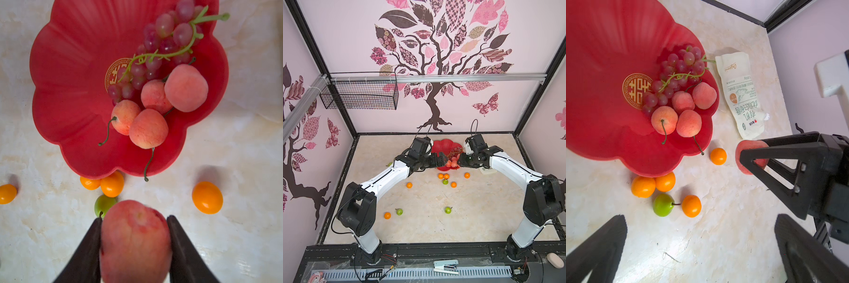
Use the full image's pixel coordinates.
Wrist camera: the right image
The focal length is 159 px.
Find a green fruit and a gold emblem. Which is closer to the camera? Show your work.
Green fruit: at (662, 204), depth: about 23.0 cm
Gold emblem: at (637, 91), depth: about 25.9 cm
Depths: 23.0 < 25.9
Closer: green fruit
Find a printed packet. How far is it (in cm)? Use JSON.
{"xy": [742, 93], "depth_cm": 41.8}
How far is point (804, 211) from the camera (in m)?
0.142
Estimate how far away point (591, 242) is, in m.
0.070
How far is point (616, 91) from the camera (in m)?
0.242
